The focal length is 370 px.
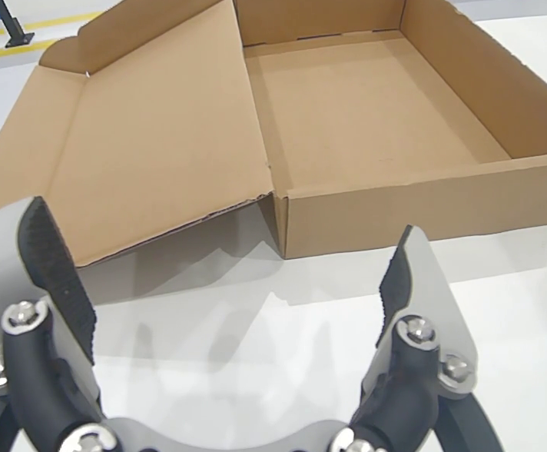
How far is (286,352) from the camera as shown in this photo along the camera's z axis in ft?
0.750

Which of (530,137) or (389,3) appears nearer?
(530,137)

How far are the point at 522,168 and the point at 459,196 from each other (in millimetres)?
35

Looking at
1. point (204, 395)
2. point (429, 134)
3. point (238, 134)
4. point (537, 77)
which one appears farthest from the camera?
point (429, 134)

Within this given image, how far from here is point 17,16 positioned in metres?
1.422

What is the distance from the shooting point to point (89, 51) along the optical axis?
38.4 centimetres

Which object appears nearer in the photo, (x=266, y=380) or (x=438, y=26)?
(x=266, y=380)

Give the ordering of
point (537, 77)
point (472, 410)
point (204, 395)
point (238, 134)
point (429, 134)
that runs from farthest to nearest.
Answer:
point (429, 134), point (537, 77), point (238, 134), point (204, 395), point (472, 410)

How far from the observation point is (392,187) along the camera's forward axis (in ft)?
0.731

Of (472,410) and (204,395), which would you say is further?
(204,395)

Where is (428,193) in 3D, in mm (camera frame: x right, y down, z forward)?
(89, -19, 233)

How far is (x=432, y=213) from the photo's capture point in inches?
9.91

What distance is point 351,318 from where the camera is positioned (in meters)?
0.244

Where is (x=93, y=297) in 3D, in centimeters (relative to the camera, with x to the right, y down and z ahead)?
(-12.5, 5.1, 24.1)

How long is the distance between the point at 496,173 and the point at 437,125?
0.498 feet

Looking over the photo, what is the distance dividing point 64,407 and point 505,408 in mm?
231

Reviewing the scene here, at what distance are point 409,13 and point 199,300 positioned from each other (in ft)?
1.360

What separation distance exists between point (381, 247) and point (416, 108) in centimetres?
17.8

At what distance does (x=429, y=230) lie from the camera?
0.880 feet

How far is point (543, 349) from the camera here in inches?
9.42

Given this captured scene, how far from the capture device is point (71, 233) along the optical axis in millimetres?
238

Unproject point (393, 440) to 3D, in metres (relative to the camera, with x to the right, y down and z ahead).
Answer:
(0.021, 0.038, 0.071)

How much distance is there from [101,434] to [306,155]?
304 millimetres
